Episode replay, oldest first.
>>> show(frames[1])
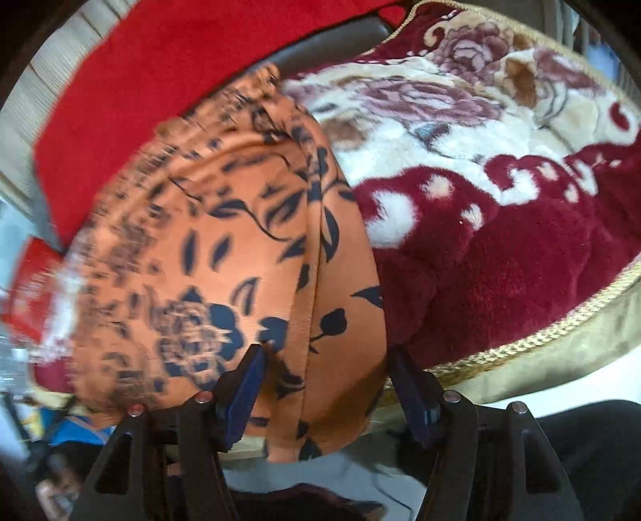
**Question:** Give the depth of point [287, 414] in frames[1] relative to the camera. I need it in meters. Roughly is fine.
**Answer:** 0.10

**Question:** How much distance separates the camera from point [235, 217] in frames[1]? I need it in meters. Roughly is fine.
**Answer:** 0.13

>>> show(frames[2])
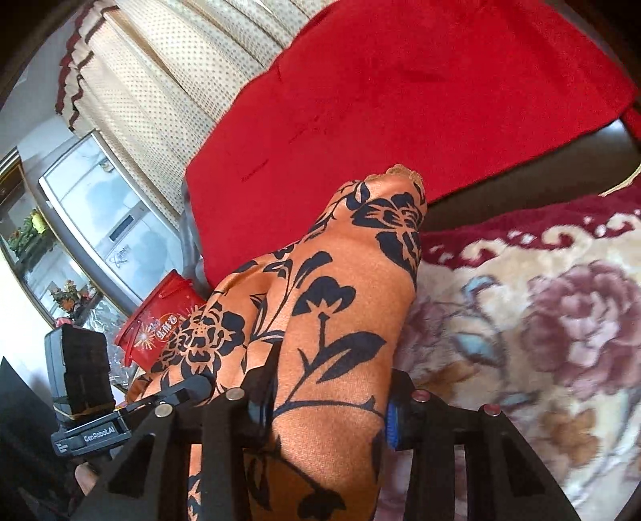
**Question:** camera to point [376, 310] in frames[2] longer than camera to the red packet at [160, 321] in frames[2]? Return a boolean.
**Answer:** False

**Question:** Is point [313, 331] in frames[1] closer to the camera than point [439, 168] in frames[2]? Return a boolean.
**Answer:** True

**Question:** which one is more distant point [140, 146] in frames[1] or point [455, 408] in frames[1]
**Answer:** point [140, 146] in frames[1]

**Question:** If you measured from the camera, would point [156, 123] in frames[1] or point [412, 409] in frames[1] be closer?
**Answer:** point [412, 409] in frames[1]

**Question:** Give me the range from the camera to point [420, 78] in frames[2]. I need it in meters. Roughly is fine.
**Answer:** 0.27

